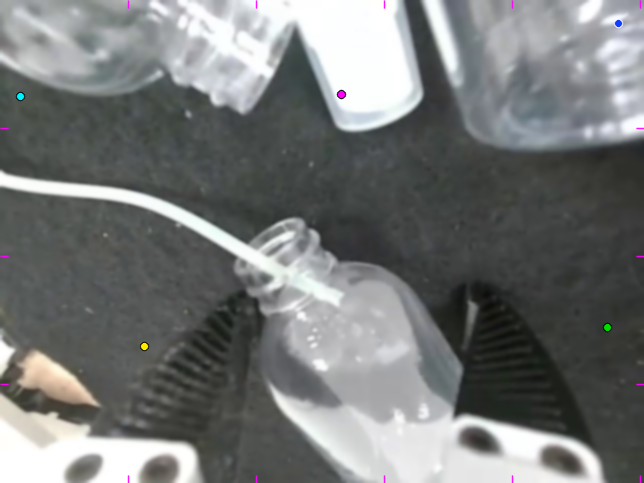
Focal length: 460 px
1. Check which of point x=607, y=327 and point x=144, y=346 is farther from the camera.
Point x=144, y=346
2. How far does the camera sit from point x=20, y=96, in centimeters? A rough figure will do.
11 cm
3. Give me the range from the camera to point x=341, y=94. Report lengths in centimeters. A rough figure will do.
8 cm
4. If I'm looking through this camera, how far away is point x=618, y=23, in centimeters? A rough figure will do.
8 cm
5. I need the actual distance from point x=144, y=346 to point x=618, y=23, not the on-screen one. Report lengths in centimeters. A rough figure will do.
15 cm
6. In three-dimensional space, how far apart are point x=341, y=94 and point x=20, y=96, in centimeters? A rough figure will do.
8 cm
